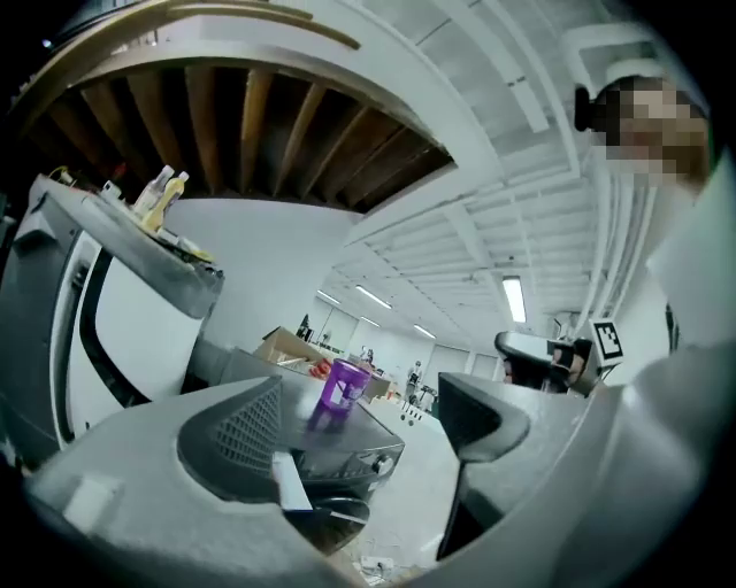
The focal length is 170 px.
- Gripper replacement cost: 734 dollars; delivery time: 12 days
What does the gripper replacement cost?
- 734 dollars
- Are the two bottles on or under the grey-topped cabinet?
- On
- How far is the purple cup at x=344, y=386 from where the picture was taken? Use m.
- Approximately 0.58 m.
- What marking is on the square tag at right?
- A black and white fiducial pattern
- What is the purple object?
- It is a purple cup.
